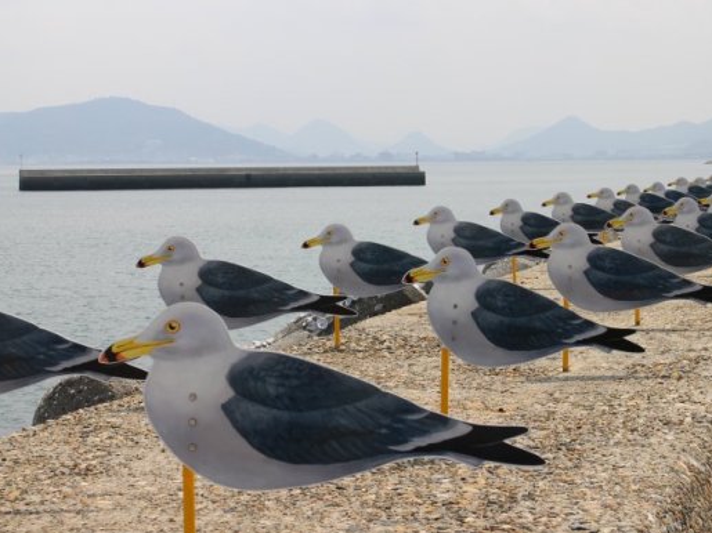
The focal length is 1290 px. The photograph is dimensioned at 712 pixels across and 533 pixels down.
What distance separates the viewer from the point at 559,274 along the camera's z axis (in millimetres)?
12208

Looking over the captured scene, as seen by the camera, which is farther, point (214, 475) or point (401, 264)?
point (401, 264)

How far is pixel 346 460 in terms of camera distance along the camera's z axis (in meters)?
5.47

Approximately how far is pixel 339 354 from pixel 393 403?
720 centimetres

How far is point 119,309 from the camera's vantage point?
3767 cm

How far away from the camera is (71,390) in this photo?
12.6m

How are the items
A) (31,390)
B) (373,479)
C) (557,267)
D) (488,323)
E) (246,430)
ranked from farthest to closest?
(31,390) > (557,267) > (488,323) > (373,479) > (246,430)

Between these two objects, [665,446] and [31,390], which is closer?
[665,446]

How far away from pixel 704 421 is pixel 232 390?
14.5 ft

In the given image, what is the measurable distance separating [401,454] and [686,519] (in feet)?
7.70

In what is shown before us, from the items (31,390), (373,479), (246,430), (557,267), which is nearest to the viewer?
(246,430)

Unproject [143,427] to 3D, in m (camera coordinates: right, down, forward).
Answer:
(-1.59, 1.20, 9.61)

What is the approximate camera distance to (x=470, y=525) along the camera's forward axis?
672 centimetres

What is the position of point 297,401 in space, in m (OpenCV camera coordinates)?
(-0.25, 0.58, 5.54)

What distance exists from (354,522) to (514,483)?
43.7 inches

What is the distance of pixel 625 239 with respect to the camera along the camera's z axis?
15.4m

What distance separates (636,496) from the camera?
7.04 metres

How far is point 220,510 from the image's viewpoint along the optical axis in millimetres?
7324

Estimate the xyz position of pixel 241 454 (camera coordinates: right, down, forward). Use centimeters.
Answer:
(-48, 79, 541)

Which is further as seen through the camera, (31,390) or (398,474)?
(31,390)

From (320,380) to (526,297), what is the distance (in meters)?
4.25

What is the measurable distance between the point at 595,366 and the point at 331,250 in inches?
139

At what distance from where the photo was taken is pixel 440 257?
368 inches
